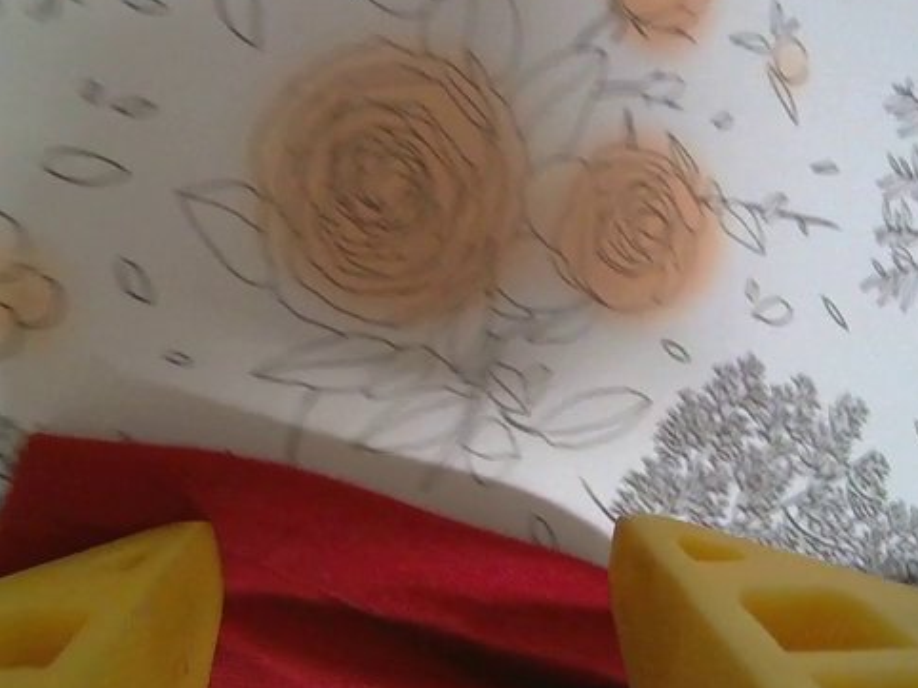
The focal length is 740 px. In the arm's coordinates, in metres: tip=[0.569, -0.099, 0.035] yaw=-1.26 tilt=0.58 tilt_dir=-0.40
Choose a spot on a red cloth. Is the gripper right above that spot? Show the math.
Red cloth: at (383, 616)
Going straight down, the gripper lands at: (385, 524)
Gap right in the picture ~ 0.001 m
Gap up in the picture ~ -0.014 m
Picture right, in the arm's axes = (cos(yaw), sin(yaw)) = (cos(-1.26), sin(-1.26)) = (0.306, -0.952)
Picture up, in the arm's axes = (-sin(yaw), cos(yaw)) = (0.952, 0.306)
Move = gap right * picture right + gap up * picture up = 0.001 * (0.306, -0.952) + (-0.014) * (0.952, 0.306) = (-0.013, -0.005) m
New position = tip + move = (0.569, -0.099) + (-0.013, -0.005) = (0.556, -0.104) m
Length of the move = sqrt((-0.013)**2 + (-0.005)**2) = 0.014 m
Lined up (within 0.02 m)? 0.014 < 0.02, so yes
